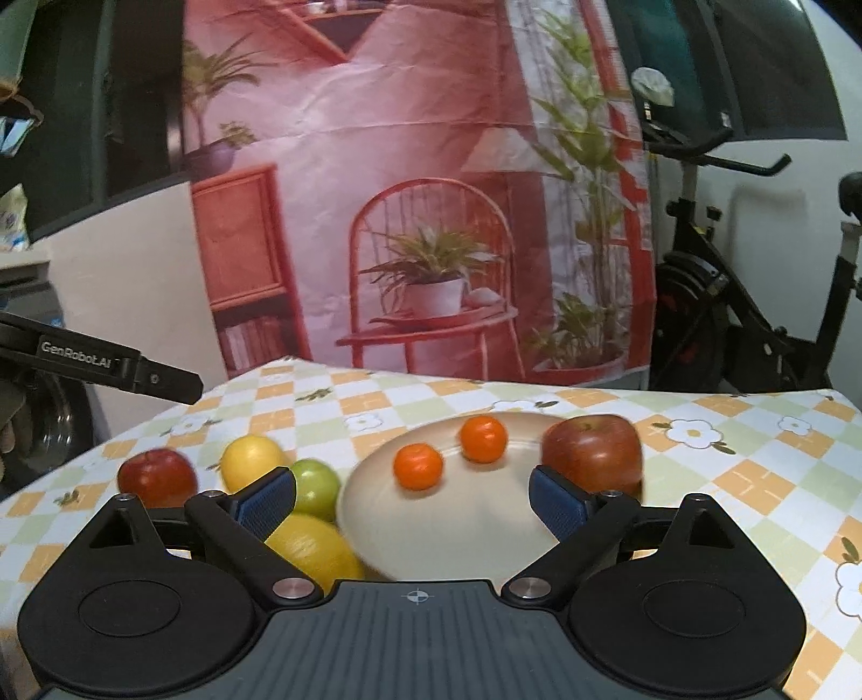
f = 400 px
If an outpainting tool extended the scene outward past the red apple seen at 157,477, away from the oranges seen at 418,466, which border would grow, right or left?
left
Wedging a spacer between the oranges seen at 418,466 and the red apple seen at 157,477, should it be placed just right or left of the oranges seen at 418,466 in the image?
left
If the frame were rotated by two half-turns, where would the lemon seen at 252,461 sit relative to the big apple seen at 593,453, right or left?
left
